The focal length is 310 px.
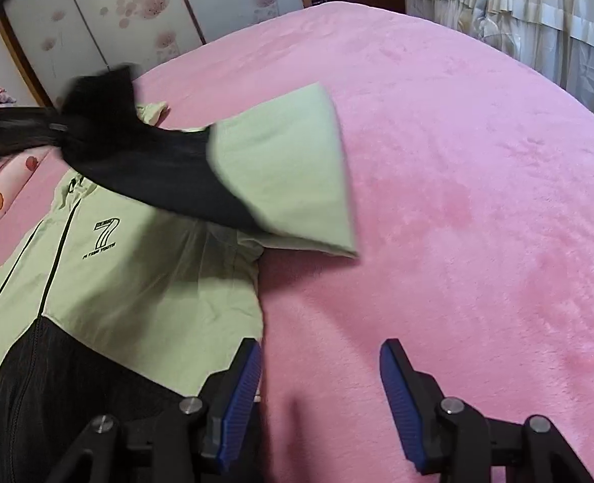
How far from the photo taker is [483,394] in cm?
11.1

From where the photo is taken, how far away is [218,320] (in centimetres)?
17.4

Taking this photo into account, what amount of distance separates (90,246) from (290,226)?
0.252 m

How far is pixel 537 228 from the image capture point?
15.2 cm

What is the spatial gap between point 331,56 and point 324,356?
0.471 metres

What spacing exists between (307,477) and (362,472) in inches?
1.02

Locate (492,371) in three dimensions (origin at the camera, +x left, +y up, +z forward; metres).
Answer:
(-0.092, -0.061, 0.116)

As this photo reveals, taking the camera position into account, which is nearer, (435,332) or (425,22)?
(435,332)

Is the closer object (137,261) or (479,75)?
(137,261)

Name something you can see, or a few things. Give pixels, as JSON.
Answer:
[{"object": "black hem panel", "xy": [66, 403]}]

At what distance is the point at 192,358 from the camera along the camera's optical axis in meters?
0.161

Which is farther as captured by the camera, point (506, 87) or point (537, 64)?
point (537, 64)

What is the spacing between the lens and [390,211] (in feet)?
0.649

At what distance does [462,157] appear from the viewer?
0.687 ft

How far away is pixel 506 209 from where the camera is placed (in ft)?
0.555

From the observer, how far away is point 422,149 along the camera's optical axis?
0.744ft

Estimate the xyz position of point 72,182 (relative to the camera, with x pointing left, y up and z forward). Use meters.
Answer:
(0.407, 0.114, 0.446)

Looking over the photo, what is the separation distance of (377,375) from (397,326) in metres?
0.028
